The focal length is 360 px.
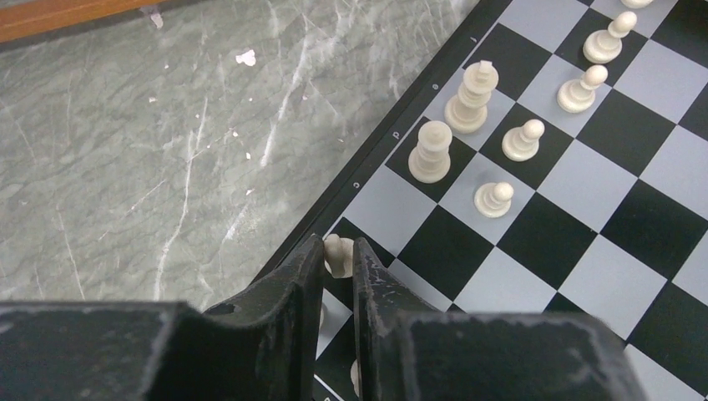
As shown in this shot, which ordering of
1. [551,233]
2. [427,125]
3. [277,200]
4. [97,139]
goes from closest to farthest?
[427,125] → [551,233] → [277,200] → [97,139]

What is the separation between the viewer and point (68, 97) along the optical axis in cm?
22.6

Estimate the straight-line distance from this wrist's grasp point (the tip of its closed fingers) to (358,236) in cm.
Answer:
2.2

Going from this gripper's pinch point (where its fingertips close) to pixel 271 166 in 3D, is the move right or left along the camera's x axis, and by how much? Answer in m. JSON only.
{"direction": "left", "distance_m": 0.039}

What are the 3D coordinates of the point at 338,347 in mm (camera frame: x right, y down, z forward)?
(-7, 65, 161)

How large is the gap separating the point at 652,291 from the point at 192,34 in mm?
277

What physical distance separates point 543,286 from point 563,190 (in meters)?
0.044

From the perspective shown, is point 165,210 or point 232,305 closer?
point 232,305

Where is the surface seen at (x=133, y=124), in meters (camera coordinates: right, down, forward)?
(-0.133, -0.047, 0.216)

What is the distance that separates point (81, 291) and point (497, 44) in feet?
0.850

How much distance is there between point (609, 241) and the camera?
155mm

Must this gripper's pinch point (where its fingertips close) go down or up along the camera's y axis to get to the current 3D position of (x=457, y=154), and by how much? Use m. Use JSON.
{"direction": "up", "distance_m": 0.040}

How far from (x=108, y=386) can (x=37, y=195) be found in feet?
0.822

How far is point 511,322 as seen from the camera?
1.35 inches

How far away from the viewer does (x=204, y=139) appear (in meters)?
0.208

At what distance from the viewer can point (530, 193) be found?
0.164 meters

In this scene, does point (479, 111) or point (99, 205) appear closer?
point (479, 111)

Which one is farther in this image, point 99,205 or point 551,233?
point 99,205

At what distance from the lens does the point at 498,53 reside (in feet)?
0.587

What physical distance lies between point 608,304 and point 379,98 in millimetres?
145

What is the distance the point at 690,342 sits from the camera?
144 mm

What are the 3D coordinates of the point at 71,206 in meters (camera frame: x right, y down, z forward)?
(-0.166, 0.002, 0.210)

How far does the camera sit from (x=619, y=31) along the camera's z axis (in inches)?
6.13

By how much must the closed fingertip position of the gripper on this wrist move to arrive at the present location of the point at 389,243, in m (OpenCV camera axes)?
(0.023, 0.001, 0.018)

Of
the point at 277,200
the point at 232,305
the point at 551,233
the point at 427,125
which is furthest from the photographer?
the point at 277,200

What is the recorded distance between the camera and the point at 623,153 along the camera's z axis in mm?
162

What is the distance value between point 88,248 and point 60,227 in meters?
0.024
